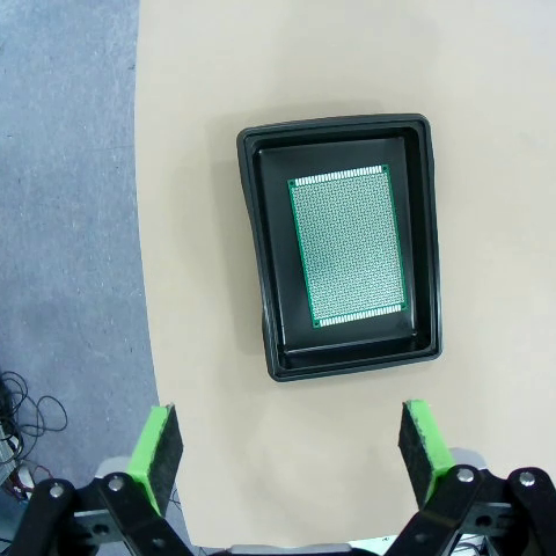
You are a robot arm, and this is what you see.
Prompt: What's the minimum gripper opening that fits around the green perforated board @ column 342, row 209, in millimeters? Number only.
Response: 79

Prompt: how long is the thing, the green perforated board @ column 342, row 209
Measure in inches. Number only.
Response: 4.7

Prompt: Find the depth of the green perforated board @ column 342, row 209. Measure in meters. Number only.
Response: 0.319

